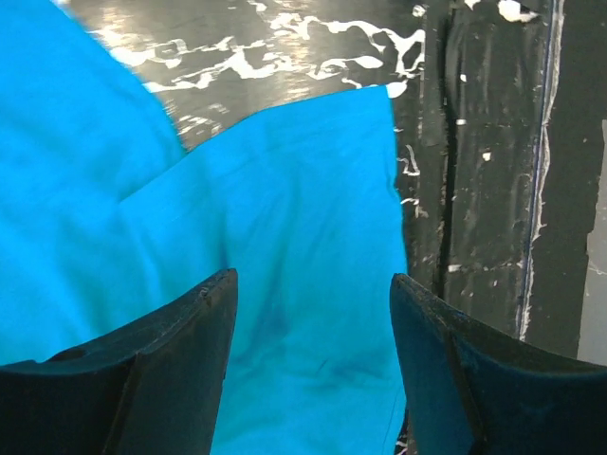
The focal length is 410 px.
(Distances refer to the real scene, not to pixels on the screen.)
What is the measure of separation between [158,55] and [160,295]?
0.408 feet

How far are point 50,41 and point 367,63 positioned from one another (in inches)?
6.26

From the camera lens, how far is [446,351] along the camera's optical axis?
8.2 centimetres

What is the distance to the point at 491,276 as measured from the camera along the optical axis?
0.929ft

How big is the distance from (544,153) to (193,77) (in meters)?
0.23

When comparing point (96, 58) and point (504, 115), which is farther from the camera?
point (504, 115)

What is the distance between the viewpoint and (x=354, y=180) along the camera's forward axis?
0.24 metres

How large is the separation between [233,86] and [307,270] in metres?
0.11

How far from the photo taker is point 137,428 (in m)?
0.07

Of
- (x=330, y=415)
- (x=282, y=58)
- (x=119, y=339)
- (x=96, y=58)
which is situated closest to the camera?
(x=119, y=339)

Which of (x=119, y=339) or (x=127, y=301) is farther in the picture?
(x=127, y=301)

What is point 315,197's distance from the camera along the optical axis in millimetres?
235

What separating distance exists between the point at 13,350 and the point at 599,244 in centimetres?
38.2

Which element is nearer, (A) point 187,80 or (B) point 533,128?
(A) point 187,80

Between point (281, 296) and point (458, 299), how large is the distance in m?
0.13

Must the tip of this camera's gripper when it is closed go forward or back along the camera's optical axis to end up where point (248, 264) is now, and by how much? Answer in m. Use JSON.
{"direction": "forward", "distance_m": 0.082}

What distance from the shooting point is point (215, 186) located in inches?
8.35

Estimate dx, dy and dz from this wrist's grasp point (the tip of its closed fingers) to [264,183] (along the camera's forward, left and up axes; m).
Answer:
(0.074, 0.024, 0.043)

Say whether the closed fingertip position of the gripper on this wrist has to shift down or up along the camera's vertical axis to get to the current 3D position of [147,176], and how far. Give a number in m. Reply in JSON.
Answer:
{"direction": "up", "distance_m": 0.045}

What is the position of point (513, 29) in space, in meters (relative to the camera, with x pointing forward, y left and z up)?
(0.254, -0.133, 0.125)

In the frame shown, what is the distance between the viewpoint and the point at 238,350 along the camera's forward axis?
23.7cm

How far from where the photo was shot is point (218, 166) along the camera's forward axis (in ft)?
0.69

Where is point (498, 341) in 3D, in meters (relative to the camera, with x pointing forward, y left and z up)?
(0.083, -0.041, -0.024)

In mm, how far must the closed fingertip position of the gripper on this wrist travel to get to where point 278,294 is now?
93

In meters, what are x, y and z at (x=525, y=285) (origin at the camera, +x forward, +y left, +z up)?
(0.288, -0.161, -0.042)

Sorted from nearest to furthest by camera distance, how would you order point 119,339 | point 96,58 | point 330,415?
point 119,339, point 96,58, point 330,415

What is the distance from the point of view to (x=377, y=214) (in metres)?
0.25
